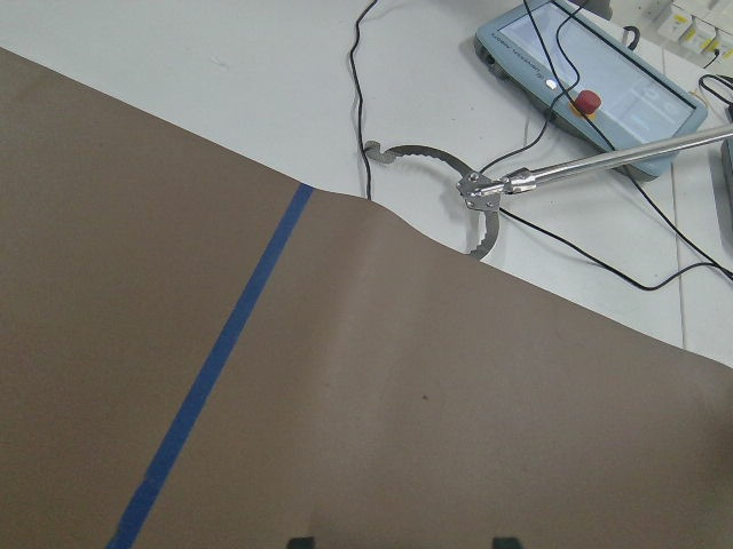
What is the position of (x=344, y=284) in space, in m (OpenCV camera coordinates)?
(-0.015, 0.004, 0.341)

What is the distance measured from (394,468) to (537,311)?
0.16 m

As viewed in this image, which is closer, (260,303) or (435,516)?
(435,516)

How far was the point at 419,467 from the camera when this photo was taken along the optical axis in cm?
29.6

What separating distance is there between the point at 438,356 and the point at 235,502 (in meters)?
0.15

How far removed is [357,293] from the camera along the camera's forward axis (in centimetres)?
34.1

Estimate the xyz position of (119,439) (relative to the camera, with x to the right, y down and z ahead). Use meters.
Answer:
(-0.121, 0.079, 0.259)

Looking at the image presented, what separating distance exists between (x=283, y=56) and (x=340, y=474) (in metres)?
0.48

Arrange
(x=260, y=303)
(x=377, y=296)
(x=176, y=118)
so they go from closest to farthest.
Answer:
(x=260, y=303)
(x=377, y=296)
(x=176, y=118)

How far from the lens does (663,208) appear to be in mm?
656

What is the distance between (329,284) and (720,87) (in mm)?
866

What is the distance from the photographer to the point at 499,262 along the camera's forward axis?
534 mm

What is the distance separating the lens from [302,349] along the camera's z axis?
0.31 metres

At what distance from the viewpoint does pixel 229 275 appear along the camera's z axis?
12.65 inches

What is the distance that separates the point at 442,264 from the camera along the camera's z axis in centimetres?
37.3

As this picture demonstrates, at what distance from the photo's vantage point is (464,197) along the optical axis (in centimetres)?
53.5

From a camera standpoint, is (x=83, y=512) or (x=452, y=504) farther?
(x=452, y=504)

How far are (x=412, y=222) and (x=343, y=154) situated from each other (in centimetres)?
10.2

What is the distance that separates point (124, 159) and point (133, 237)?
6.0cm

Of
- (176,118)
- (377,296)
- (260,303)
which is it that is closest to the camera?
(260,303)

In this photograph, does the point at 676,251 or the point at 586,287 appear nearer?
the point at 586,287

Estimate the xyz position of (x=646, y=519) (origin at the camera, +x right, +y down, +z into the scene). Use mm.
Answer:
(168, 146, 320)

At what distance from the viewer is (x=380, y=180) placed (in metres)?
0.54
